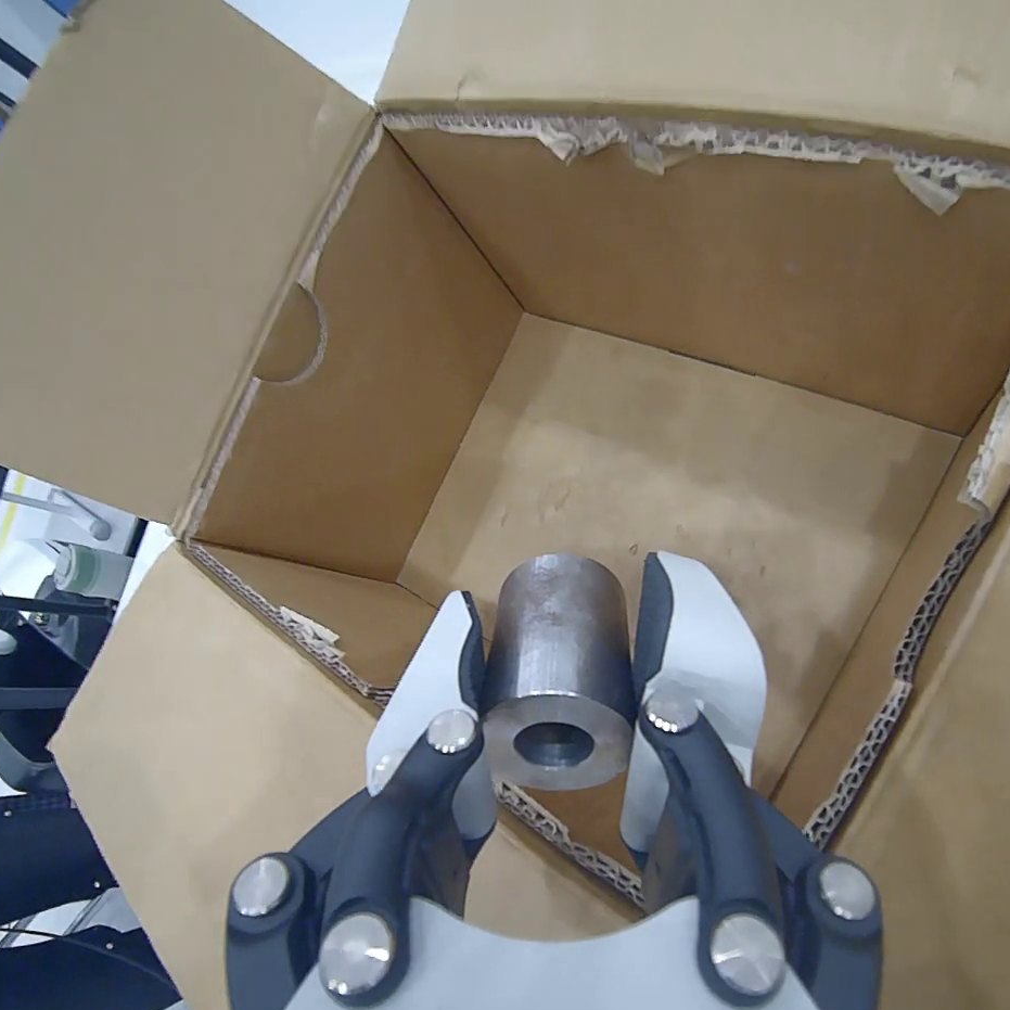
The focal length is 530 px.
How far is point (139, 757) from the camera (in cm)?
21.5
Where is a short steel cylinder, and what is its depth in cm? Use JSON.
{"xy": [552, 674], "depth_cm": 10.7}
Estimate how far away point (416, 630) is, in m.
0.295
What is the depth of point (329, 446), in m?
0.296
